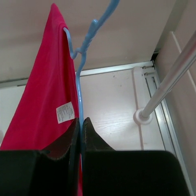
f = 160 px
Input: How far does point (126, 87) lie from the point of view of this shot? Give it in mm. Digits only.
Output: 601
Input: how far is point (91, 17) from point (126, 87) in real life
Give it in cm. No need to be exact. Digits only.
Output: 27
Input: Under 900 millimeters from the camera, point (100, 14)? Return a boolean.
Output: true
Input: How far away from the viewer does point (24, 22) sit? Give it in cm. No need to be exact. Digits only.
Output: 40
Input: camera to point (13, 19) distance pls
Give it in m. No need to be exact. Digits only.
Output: 0.39
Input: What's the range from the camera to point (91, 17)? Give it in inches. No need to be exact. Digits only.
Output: 17
